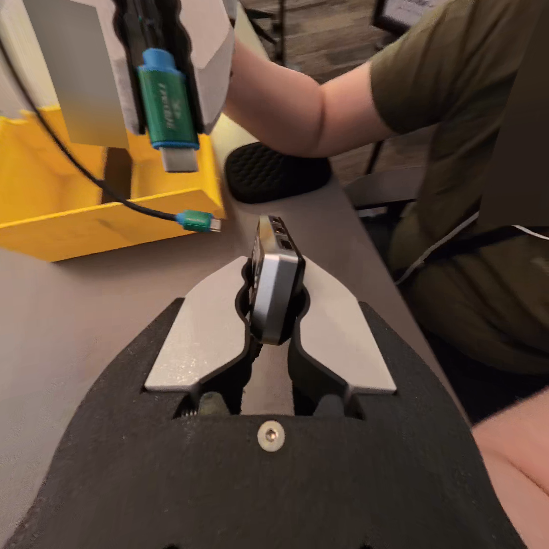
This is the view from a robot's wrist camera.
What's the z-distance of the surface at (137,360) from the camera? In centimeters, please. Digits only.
6.9
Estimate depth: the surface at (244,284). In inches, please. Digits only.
4.0
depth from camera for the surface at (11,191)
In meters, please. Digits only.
0.325
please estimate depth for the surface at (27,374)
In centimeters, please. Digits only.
29.6
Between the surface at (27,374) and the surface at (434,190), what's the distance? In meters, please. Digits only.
0.608
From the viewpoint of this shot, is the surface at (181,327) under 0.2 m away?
Yep.
